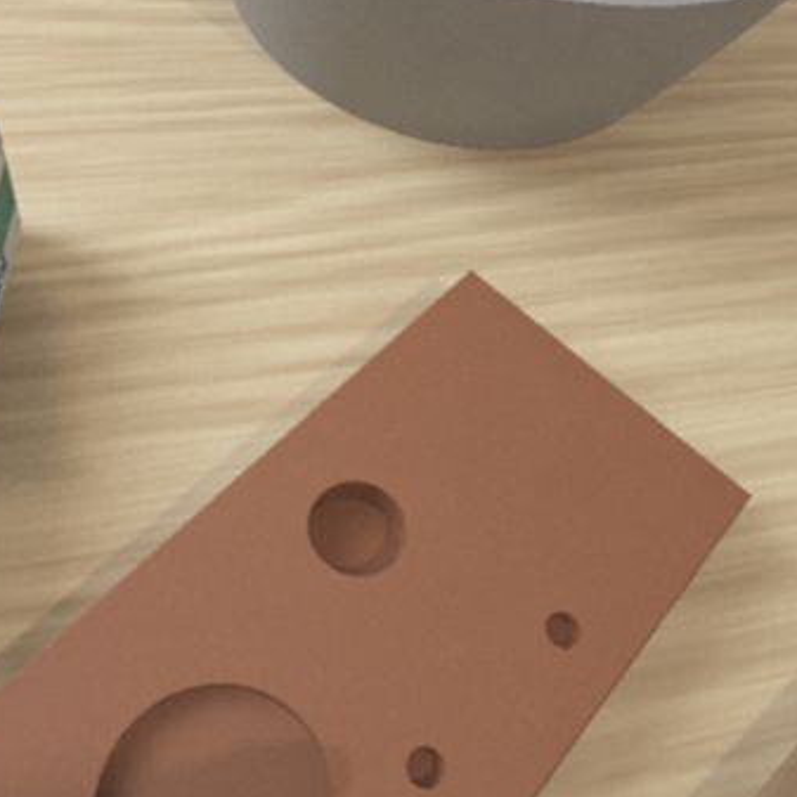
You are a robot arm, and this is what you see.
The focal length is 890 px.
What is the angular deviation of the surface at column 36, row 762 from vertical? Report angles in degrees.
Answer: About 90 deg
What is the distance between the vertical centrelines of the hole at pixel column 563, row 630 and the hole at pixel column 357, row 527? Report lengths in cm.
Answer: About 3.3 centimeters
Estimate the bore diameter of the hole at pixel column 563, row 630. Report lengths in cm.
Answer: About 0.5 centimeters
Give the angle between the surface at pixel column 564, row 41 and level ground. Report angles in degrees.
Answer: About 73 deg
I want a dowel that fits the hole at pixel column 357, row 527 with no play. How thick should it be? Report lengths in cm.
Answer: About 1.5 centimeters
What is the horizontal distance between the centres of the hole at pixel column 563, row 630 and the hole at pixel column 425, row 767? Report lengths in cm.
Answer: About 2.8 centimeters
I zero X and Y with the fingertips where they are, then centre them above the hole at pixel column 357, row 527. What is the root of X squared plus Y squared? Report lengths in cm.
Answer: About 4.5 centimeters
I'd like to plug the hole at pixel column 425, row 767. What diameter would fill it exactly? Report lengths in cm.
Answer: About 0.5 centimeters
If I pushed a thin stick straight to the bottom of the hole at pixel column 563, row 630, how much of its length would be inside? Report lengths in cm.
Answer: About 0.3 centimeters
